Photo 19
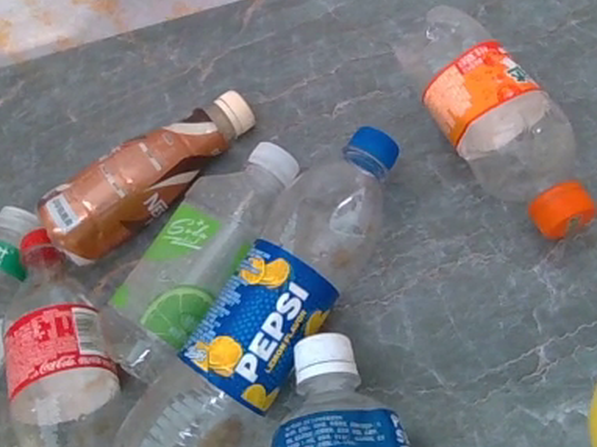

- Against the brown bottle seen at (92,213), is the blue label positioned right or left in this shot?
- right
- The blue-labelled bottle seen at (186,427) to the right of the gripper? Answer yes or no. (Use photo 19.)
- no
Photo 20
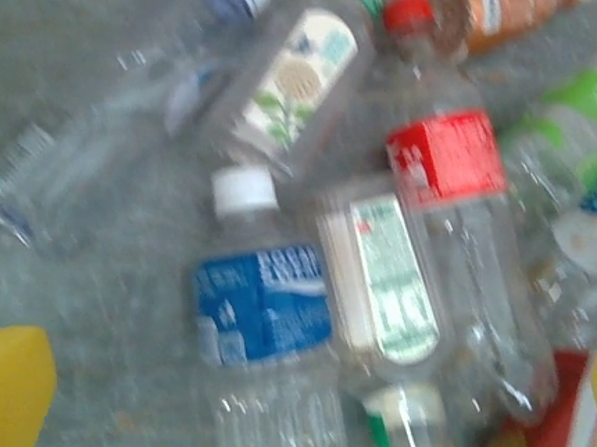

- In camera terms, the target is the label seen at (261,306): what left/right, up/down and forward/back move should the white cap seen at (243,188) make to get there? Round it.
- right 1cm, then down 5cm, then back 3cm
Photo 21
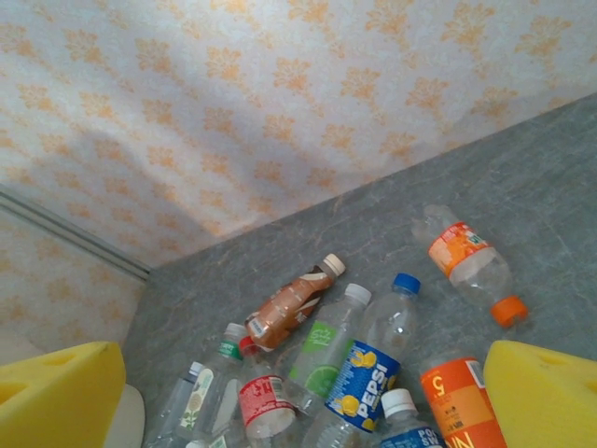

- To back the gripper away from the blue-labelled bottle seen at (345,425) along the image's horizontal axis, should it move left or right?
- left
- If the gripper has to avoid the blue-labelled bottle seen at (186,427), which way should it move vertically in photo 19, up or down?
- up
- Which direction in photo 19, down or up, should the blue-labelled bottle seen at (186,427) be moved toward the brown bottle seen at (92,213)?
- up
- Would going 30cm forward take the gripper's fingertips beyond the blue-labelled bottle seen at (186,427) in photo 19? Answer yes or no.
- yes
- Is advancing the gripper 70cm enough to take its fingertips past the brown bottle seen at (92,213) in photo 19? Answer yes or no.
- yes
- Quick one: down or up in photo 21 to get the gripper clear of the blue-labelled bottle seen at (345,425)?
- up
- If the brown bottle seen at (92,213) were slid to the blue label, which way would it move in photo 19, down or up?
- down
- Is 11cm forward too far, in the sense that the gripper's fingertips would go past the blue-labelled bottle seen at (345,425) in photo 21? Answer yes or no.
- no
